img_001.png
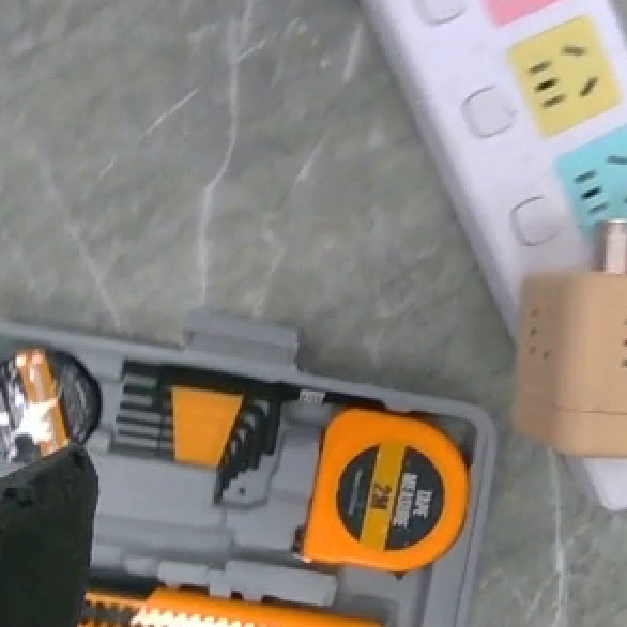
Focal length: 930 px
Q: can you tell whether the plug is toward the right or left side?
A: right
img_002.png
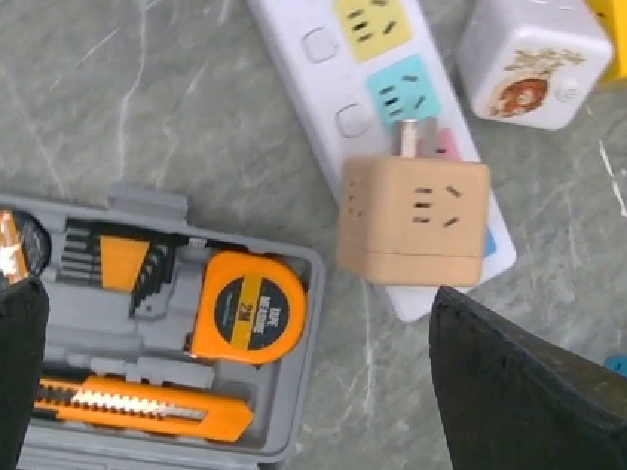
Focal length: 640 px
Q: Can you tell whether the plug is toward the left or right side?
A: right
